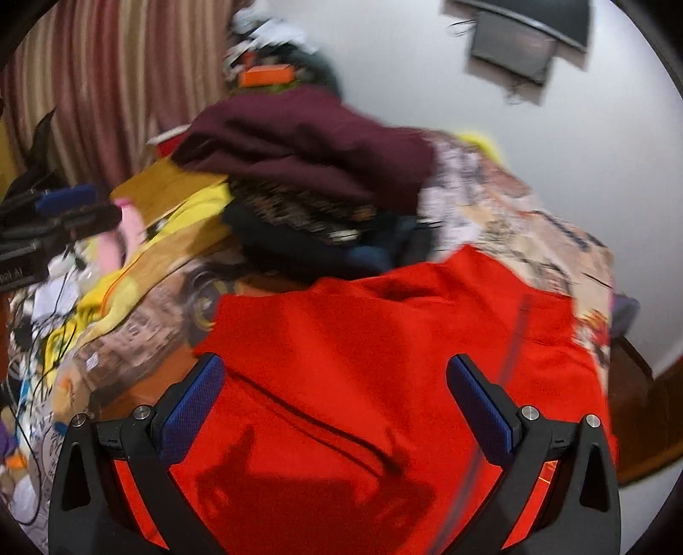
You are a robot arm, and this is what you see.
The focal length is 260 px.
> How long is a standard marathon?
A standard marathon is about 42.2 kilometres long.
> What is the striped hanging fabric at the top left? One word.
Curtain
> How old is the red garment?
I can't tell its age from the photo.
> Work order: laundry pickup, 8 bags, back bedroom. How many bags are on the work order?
8 bags
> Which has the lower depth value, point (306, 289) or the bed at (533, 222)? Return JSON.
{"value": "point (306, 289)"}
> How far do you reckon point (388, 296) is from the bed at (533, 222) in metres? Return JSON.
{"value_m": 0.491}
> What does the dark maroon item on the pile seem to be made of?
It seems to be made of soft fabric.
